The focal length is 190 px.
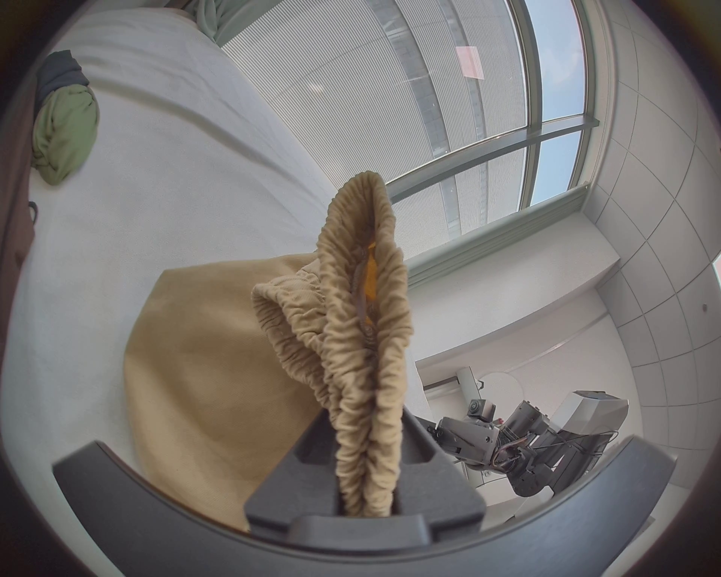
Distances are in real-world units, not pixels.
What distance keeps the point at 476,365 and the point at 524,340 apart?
0.716 meters

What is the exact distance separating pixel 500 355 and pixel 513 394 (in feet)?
1.723

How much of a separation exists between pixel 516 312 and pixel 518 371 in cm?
95.2

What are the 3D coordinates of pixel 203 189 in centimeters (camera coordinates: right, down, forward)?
(-23.3, -14.7, 22.0)

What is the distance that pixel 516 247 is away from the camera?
1.760 m

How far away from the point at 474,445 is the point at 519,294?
2073 mm

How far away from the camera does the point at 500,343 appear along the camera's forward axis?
2.090 metres

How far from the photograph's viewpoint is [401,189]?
4.096 ft

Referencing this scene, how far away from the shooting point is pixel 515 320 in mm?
1562

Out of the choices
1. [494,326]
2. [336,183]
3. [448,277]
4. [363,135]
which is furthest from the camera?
[448,277]

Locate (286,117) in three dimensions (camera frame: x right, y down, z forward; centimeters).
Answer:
(-39.3, -91.6, 78.6)

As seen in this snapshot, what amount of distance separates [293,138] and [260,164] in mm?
489

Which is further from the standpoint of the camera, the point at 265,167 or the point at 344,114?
the point at 344,114

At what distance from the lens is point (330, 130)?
35.98 inches

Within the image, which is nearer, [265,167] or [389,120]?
[265,167]

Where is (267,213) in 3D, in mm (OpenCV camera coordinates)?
(-188, -152, 355)

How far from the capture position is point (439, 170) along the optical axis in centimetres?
115.8

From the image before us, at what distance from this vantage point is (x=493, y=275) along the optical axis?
1.786 metres

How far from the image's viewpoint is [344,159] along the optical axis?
3.555ft

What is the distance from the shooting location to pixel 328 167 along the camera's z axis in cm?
110.5

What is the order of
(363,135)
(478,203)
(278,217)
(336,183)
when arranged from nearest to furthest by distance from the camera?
(278,217) < (363,135) < (336,183) < (478,203)

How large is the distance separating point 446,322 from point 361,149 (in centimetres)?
168.5

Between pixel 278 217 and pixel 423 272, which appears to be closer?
pixel 278 217
